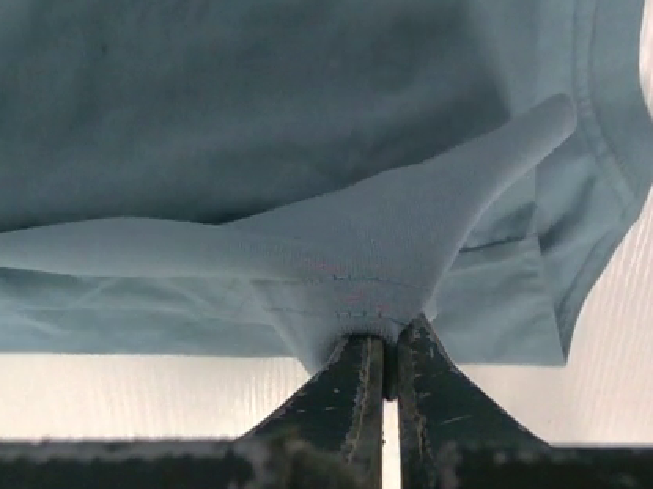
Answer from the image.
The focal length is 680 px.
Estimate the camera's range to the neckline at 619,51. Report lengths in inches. 10.1
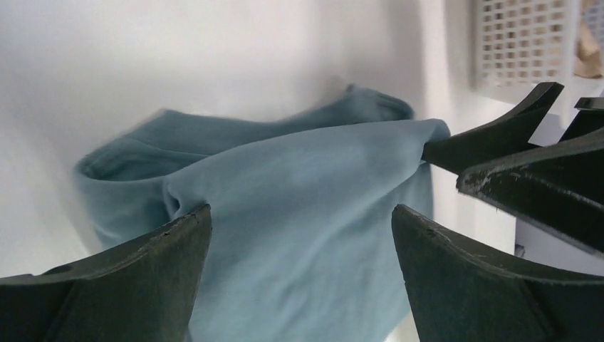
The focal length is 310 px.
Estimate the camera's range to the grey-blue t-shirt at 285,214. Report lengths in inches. 7.6
